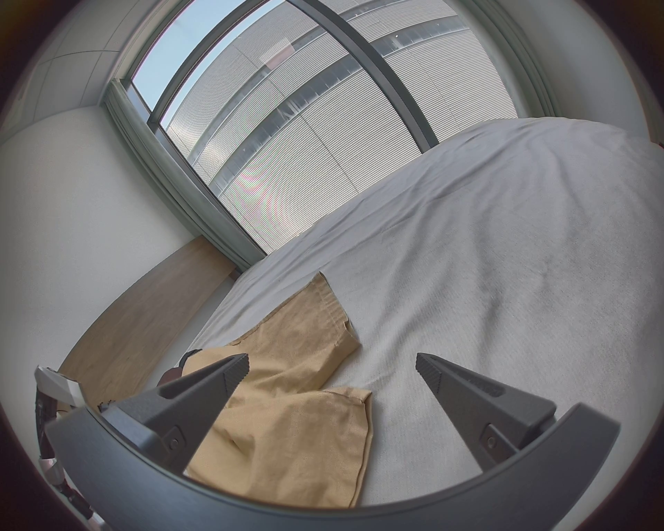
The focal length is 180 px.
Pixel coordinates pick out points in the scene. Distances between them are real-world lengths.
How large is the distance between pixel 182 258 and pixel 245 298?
74.1cm

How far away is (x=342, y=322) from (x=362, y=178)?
1067 millimetres

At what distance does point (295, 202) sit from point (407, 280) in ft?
3.680

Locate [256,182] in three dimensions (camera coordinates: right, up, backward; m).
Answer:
(-0.528, 0.587, -1.139)

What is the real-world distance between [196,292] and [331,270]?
42.38 inches

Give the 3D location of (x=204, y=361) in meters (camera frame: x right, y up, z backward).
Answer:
(-0.301, -0.226, -0.339)

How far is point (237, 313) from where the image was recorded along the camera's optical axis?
62.1 centimetres

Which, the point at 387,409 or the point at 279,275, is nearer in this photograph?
the point at 387,409

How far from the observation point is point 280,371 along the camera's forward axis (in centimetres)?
24.4

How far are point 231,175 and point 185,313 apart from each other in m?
0.990

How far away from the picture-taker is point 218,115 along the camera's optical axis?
0.897 metres

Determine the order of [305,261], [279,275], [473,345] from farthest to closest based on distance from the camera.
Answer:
[279,275] > [305,261] > [473,345]

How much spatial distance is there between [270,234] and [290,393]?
1276 mm

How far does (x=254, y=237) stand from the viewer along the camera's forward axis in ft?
4.454

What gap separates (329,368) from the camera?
0.606 ft

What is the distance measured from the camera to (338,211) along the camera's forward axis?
0.911 metres

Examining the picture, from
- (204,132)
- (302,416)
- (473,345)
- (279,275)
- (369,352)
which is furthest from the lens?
(204,132)

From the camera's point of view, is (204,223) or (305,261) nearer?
(305,261)

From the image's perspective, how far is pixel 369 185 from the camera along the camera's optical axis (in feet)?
3.572

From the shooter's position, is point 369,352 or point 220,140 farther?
point 220,140

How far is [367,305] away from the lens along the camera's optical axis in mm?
246

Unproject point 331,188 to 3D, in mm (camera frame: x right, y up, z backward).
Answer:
(3, 507, -1126)

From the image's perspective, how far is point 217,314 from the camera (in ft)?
2.889
